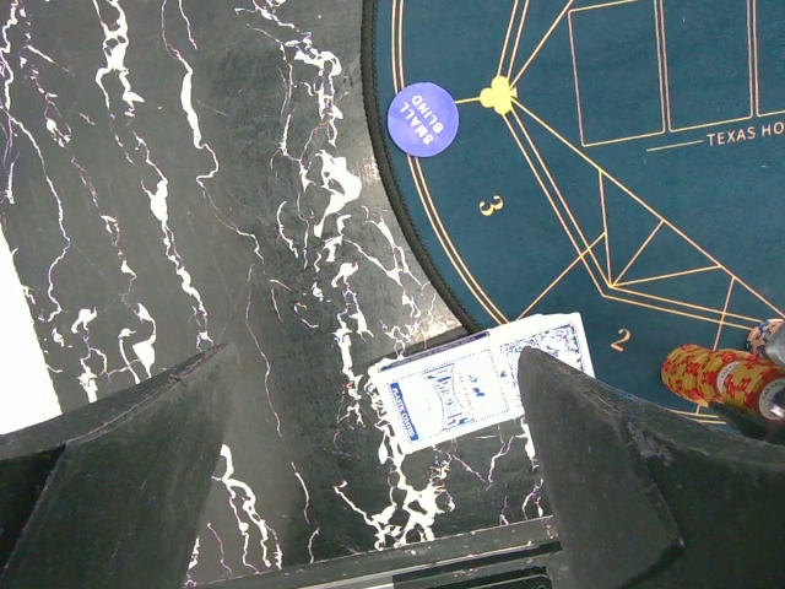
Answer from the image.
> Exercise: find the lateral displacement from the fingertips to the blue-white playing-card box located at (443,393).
right: 1.7 inches
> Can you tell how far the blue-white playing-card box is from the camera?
roughly 13.5 inches
